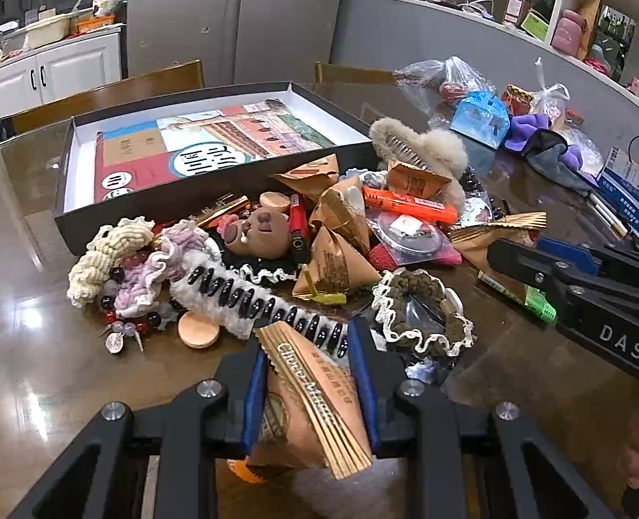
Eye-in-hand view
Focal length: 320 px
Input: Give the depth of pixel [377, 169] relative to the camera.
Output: 320 mm
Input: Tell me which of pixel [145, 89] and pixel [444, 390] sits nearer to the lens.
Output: Pixel [444, 390]
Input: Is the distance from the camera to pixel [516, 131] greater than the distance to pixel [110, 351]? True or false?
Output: True
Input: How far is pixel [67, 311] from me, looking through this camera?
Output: 166 mm
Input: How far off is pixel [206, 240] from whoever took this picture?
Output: 203 mm
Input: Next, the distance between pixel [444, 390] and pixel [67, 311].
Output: 251 mm
